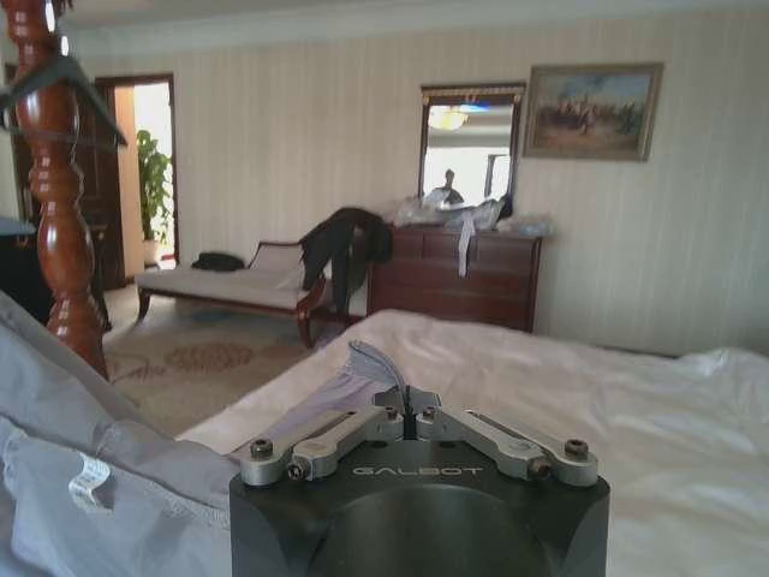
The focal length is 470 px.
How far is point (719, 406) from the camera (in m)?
1.139
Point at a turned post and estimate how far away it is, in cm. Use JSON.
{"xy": [49, 111], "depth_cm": 74.0}
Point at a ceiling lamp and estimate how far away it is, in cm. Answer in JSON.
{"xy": [445, 117], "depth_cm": 346.2}
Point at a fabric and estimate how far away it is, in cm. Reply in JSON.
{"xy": [677, 432], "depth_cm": 98.5}
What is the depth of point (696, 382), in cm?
133.9
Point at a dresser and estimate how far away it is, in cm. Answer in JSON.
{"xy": [421, 281], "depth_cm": 329.0}
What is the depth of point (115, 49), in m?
4.459
